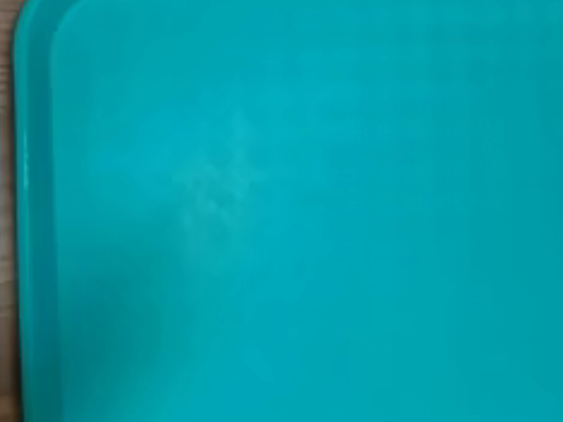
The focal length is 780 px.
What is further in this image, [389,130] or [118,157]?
[389,130]

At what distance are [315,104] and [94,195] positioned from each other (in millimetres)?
109

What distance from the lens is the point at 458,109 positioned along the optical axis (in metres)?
0.384

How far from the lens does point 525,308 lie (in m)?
0.392

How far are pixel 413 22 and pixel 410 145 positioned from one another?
0.188ft

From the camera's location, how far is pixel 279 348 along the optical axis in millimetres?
358

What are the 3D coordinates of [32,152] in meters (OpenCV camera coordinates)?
(-0.107, -0.025, 0.323)

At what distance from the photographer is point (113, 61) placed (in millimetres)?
339

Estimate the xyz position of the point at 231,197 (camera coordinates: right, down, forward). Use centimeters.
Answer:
(-2.4, -0.6, 35.3)

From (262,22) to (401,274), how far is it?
0.133 metres

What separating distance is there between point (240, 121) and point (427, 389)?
0.503 ft

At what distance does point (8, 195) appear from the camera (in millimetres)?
324

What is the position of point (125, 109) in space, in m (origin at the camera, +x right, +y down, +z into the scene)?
(-0.070, -0.045, 0.340)

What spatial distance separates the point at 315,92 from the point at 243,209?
6.4 centimetres

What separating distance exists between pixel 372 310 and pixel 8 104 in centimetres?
19.0

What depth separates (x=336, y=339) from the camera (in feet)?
1.199

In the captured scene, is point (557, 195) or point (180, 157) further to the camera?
point (557, 195)

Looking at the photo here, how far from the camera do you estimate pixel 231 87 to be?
0.354 meters

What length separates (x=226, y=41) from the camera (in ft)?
1.158

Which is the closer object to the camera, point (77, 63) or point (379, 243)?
point (77, 63)

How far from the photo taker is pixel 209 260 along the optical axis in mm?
350
